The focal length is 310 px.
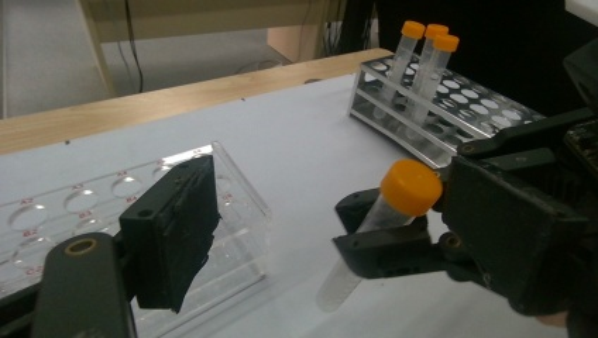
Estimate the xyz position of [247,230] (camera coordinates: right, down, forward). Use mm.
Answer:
(-29, 35, 176)

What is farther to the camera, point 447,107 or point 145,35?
point 145,35

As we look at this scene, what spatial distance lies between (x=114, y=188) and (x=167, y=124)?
17.9cm

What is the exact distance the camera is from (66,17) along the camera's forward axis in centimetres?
230.5

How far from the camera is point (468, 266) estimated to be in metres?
0.110

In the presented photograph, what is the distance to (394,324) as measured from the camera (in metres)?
0.213

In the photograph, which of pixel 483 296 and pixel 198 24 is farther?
pixel 198 24

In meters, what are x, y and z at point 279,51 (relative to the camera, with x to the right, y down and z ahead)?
(-0.135, -0.854, 2.216)

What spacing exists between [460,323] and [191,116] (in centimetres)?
33.5

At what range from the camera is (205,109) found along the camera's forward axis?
38.0 centimetres

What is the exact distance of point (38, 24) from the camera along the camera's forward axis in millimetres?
2154

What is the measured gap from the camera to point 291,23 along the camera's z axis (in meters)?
1.649

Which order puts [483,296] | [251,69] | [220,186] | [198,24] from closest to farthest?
[220,186] < [483,296] < [198,24] < [251,69]

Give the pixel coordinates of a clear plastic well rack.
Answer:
[233, 204]

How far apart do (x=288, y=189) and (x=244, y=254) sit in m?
0.112

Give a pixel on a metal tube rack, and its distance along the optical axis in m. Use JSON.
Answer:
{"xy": [487, 106], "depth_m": 0.312}

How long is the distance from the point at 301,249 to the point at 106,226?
14.0 centimetres

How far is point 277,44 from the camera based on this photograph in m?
2.223

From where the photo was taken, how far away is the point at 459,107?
1.002 feet
